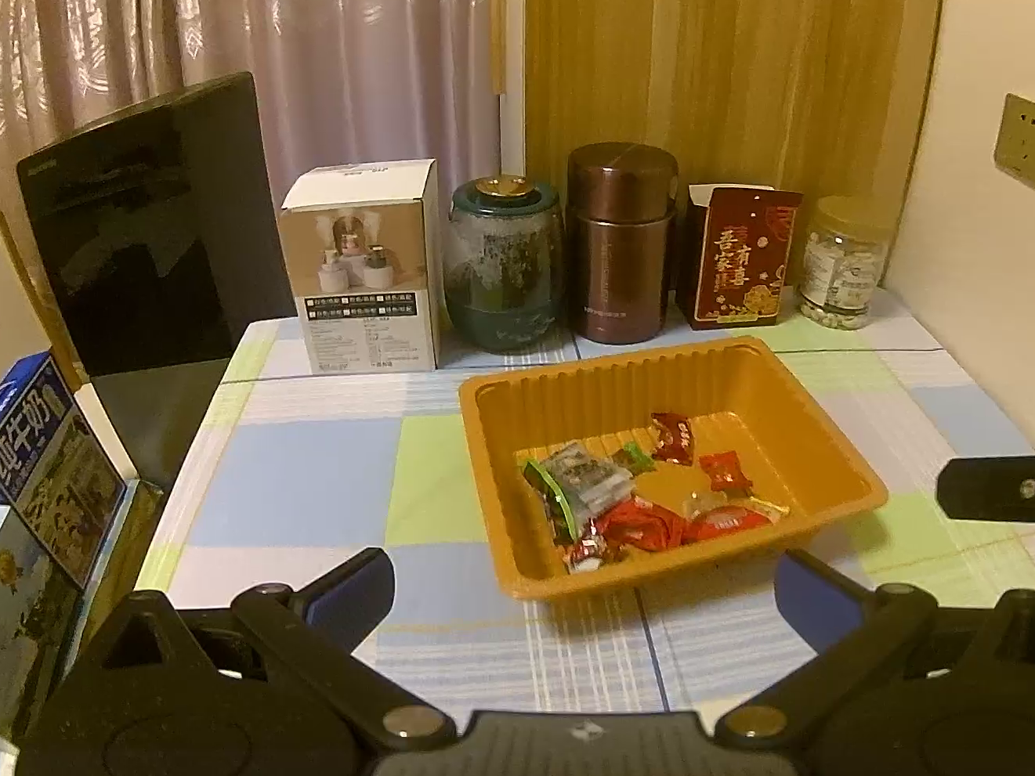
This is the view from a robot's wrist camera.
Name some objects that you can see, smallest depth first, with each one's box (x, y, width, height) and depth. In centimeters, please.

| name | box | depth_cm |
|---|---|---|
| red candy wrapper | [560, 522, 53, 52] | 38.7 |
| red candy wrapper | [683, 505, 88, 38] | 40.0 |
| red candy wrapper | [596, 496, 90, 56] | 41.0 |
| clear plastic snack packet | [540, 441, 95, 79] | 42.1 |
| red candy wrapper | [698, 450, 54, 43] | 46.2 |
| white cardboard box | [280, 160, 162, 214] | 48.2 |
| red candy wrapper | [651, 413, 42, 53] | 49.3 |
| orange plastic tray | [461, 337, 427, 262] | 53.5 |
| brown metal thermos | [566, 143, 112, 202] | 53.7 |
| dark green jar | [444, 175, 120, 177] | 54.2 |
| black monitor | [17, 72, 278, 417] | 58.8 |
| clear plastic jar | [798, 197, 93, 132] | 61.3 |

